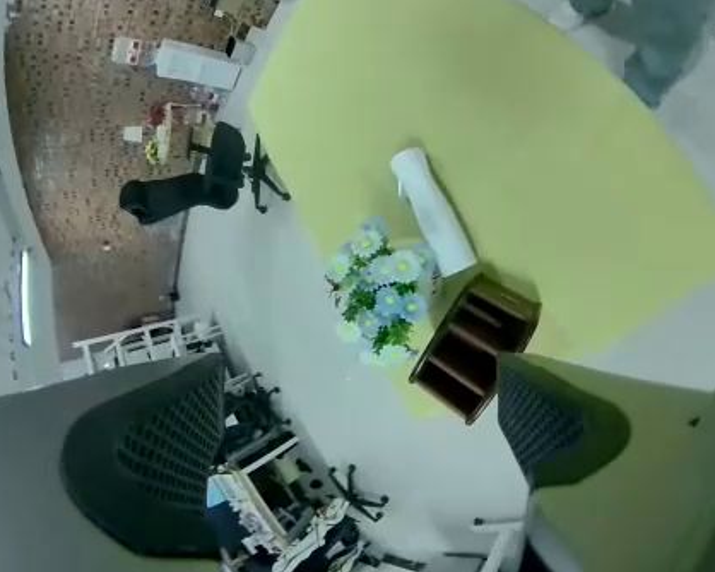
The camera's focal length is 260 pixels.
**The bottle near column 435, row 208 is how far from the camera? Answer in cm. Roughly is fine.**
34

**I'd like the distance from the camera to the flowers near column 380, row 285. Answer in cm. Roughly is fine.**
32

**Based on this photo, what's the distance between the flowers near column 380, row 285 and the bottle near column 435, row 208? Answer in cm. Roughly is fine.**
13

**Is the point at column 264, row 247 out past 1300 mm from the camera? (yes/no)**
Yes

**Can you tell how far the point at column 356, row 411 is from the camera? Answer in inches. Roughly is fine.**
73

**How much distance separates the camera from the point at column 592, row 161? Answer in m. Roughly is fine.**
0.22

